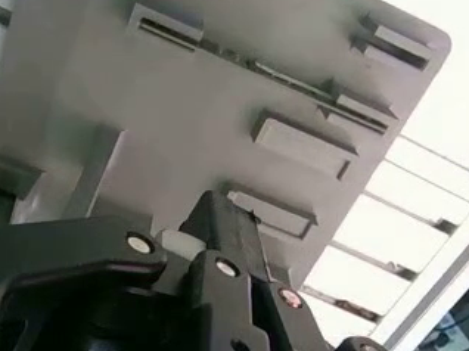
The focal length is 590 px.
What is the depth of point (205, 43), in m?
0.301
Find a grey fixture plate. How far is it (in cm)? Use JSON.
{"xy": [168, 33], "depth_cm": 28.2}
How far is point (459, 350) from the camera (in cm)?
140.1
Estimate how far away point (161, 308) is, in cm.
11.6
